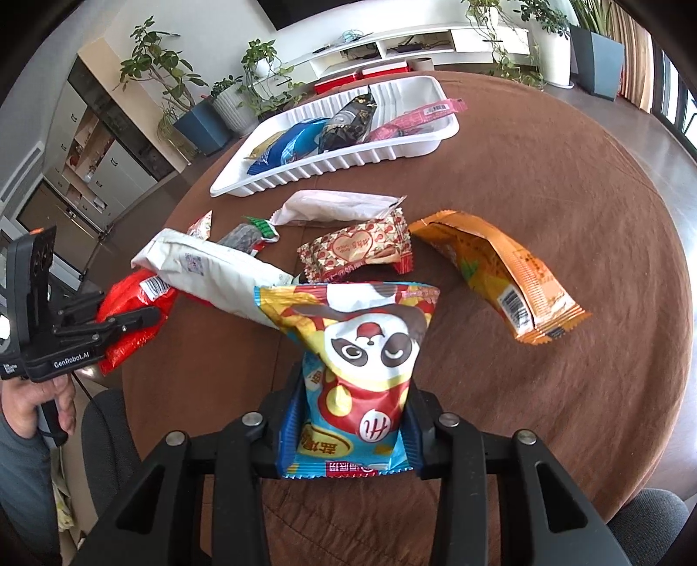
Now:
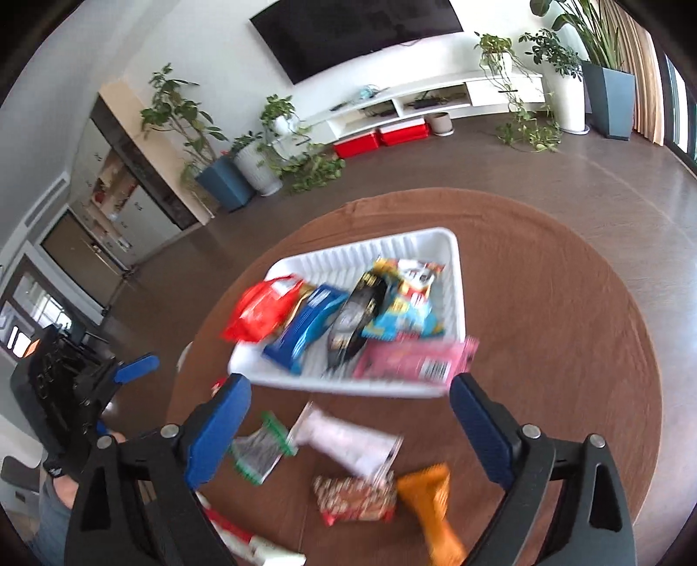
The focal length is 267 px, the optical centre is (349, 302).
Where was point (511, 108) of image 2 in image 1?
[495, 56]
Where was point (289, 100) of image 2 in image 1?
[271, 44]
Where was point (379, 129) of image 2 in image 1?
[361, 70]
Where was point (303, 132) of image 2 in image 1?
[285, 72]
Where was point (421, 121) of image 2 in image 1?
[404, 64]
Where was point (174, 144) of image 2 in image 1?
[152, 94]
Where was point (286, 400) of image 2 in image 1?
[268, 201]
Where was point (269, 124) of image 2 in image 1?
[250, 67]
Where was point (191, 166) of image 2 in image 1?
[169, 115]
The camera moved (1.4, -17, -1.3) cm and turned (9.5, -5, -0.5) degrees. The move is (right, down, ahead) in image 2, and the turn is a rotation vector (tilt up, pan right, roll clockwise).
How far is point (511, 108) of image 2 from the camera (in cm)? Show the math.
Same point in image 1: (495, 56)
Lens distortion: too large to triangulate
Estimated depth ≈ 116.9 cm
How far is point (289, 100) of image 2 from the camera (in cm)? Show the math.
Same point in image 1: (271, 44)
Lens distortion: too large to triangulate
Estimated depth ≈ 171.1 cm
